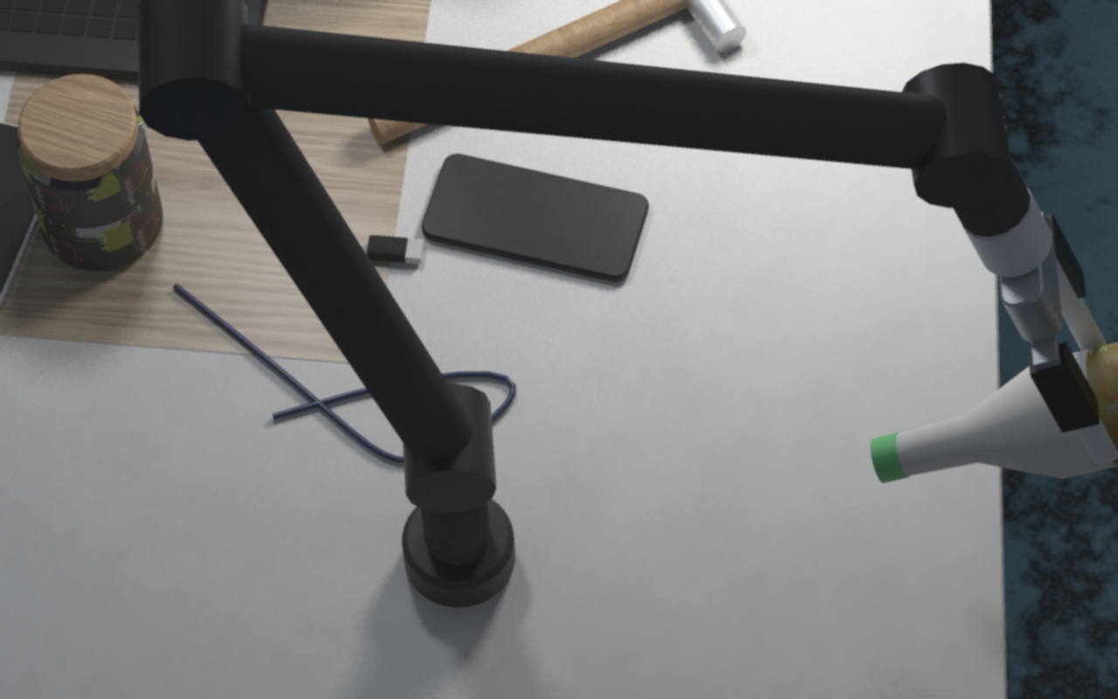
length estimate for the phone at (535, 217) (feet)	0.5
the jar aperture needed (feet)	0.3
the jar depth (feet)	7.3
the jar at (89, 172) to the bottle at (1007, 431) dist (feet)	2.1
